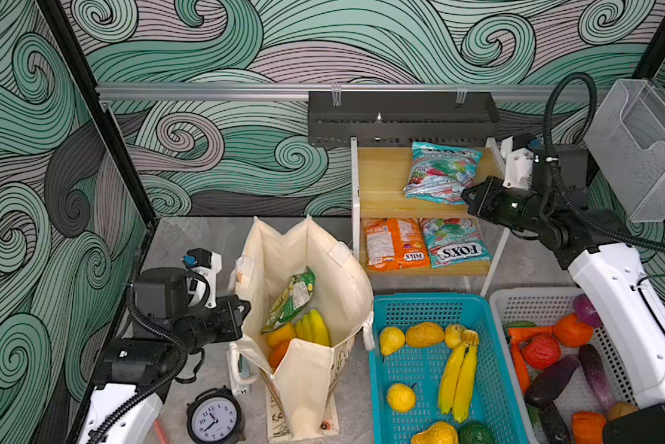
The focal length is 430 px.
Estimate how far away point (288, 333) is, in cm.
94.2
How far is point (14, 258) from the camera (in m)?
0.763
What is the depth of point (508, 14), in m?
0.859
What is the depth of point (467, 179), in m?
0.786
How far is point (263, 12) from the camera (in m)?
0.858
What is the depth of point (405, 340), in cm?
95.1
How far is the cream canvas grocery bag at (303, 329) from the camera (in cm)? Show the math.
Edge pixels: (303, 219), (303, 439)
True size ≈ 42.8 cm
Size in the image = 439 − 219 = 220 px
Distance from the camera = focal length × true size ÷ size in the image = 430 × 42.8 ÷ 220 = 83.7 cm
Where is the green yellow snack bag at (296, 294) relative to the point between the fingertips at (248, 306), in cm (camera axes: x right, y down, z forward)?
6.6, -0.3, 18.1
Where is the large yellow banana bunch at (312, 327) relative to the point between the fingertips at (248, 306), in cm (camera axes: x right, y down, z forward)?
10.2, 6.6, 16.8
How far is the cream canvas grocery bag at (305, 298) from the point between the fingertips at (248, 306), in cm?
21.3
